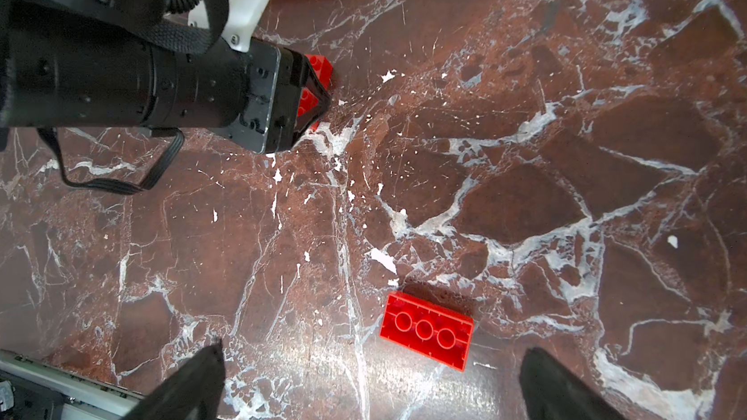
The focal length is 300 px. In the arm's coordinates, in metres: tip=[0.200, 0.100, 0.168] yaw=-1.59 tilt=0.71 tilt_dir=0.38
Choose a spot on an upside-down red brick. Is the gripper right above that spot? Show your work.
Upside-down red brick: at (426, 331)
Spot straight below the gripper: (433, 291)
Error right in the picture ≈ -0.004 m
Error up in the picture ≈ -0.025 m
Picture right, in the arm's axes = (cos(yaw), sin(yaw)) = (cos(-1.59), sin(-1.59)) = (-0.019, -1.000)
Picture up, in the arm's axes = (-sin(yaw), cos(yaw)) = (1.000, -0.019)
Move = error right × picture right + error up × picture up = -0.004 × (-0.019, -1.000) + (-0.025) × (1.000, -0.019) = (-0.025, 0.004) m
Goal = tip + move = (0.200, 0.100) + (-0.025, 0.004) = (0.175, 0.104) m
Distance to move = √((-0.025)² + 0.004²) = 0.025 m
Lined up (within 0.02 m)? 0.025 ≥ 0.02, so no
